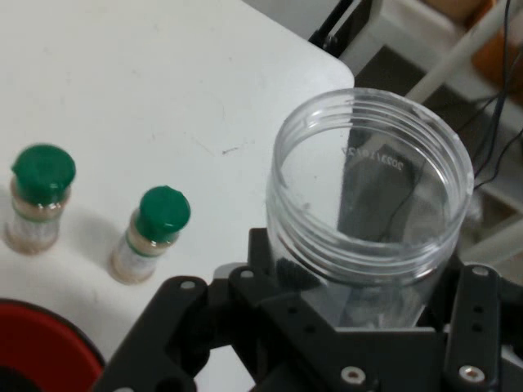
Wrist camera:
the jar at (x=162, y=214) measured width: 32 millimeters.
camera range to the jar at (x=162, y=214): 338 millimeters.
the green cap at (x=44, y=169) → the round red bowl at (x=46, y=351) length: 117 millimeters.
